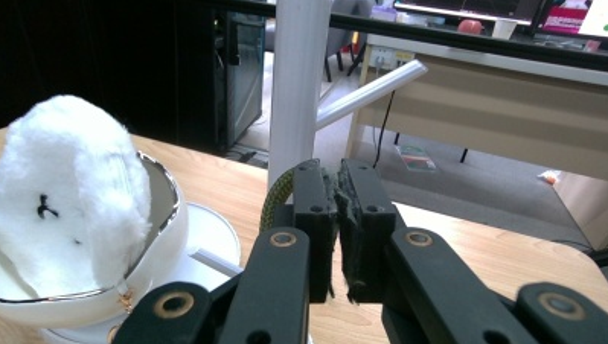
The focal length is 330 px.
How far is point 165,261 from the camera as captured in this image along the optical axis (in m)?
0.228

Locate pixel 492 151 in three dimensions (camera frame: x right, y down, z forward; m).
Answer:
(0.802, -0.087, 1.398)

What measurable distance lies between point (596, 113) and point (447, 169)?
77.8cm

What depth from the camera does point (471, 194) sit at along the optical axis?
1.732 m

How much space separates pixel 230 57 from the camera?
1.458 metres

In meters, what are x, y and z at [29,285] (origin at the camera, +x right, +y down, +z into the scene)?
(-0.195, 0.081, 0.235)

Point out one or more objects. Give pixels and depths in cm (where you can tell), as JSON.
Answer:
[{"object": "white bowl", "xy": [96, 300], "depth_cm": 19.7}, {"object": "braided yellow-green cord", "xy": [275, 198]}, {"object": "pole", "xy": [297, 72], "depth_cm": 12.5}, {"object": "desk", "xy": [515, 117], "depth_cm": 130.8}]

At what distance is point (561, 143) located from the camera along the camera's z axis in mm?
1309

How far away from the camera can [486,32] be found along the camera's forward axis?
1.270 meters

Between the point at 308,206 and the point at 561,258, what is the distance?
0.429 m

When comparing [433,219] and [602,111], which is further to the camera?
[602,111]

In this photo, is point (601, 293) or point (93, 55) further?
point (93, 55)

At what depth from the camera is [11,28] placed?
1042mm

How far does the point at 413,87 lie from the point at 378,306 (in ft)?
4.008

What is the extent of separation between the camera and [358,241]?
0.255 feet

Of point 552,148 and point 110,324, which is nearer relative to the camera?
point 110,324

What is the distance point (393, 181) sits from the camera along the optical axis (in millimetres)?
1744

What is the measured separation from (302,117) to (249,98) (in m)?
1.768
